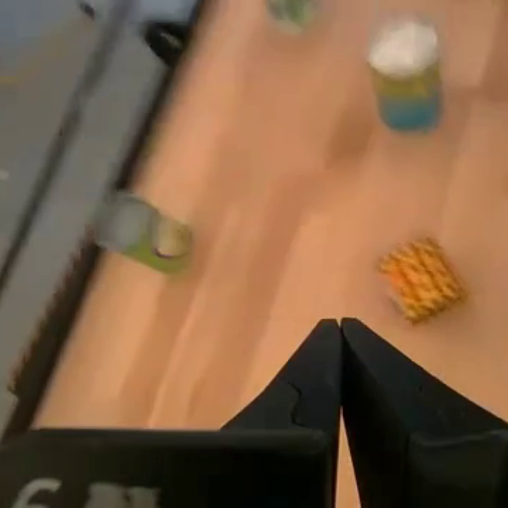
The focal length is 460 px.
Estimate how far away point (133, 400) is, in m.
0.500
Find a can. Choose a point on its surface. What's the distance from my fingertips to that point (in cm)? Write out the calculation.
Where the fingertips would meet: at (334, 338), depth ≈ 11.0 cm
Can: at (138, 232), depth ≈ 46.6 cm
Ahead = object depth − fingertip depth = 46.6 − 11.0 = 35.6 cm
Right of the fingertips ≈ -16.6 cm
Down from the fingertips ≈ -4.6 cm
Total distance = √(ahead² + right² + down²) = √(35.6² + (-16.6)² + (-4.6)²) = 39.5 cm
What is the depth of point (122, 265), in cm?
55.9
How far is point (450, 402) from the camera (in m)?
0.066
